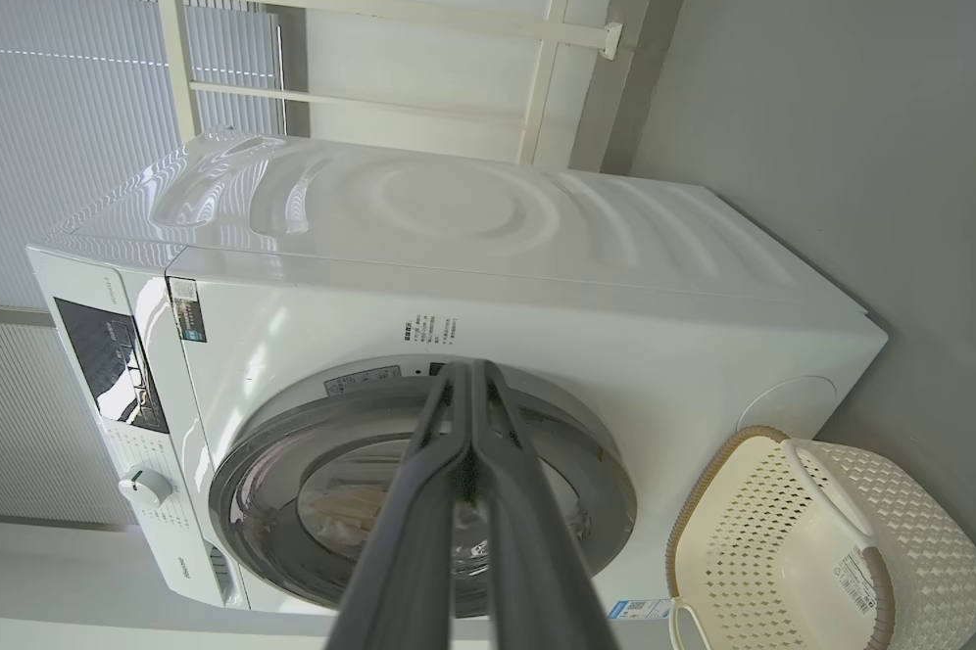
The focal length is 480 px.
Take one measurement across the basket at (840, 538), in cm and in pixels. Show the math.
Actual size ≈ 28.7 cm
Opposite edges: (669, 538), (968, 538)
Size in pixels = 968 - 669 = 299 px
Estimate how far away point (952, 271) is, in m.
0.423
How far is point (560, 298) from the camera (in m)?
0.435
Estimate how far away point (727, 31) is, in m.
0.791
